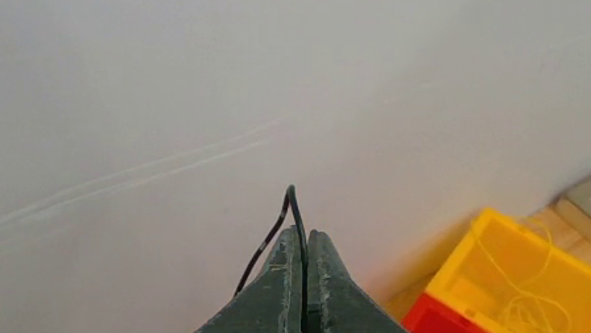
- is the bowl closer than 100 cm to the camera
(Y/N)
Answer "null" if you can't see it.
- null
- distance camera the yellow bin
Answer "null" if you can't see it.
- 47.7 cm.
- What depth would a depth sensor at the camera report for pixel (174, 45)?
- The camera is 19.7 cm from pixel (174, 45).
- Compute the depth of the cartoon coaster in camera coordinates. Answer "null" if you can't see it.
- null
